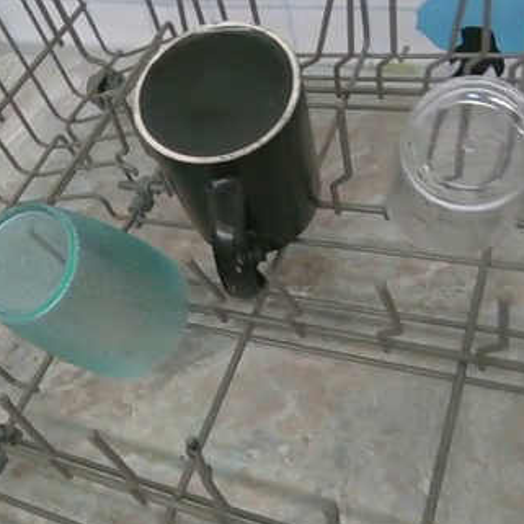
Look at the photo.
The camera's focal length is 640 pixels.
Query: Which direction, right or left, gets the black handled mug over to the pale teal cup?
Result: left
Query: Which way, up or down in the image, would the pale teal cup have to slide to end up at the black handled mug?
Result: up
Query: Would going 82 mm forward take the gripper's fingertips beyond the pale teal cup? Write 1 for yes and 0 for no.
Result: 0
